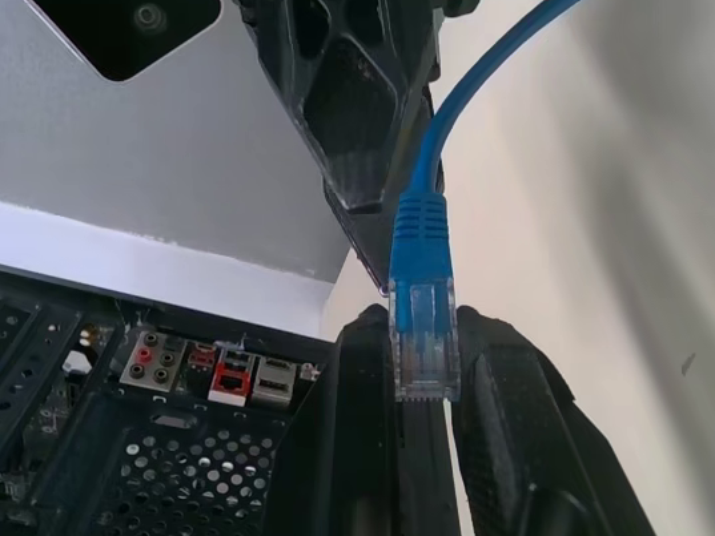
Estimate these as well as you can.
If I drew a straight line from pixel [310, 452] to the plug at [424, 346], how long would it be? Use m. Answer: 0.027 metres
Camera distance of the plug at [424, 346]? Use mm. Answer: 84 millimetres
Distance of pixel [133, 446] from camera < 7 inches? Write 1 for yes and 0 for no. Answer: 0
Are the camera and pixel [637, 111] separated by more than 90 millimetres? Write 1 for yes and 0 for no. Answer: 1
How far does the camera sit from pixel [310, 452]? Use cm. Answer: 6.4 centimetres
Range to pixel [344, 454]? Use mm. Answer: 62 millimetres
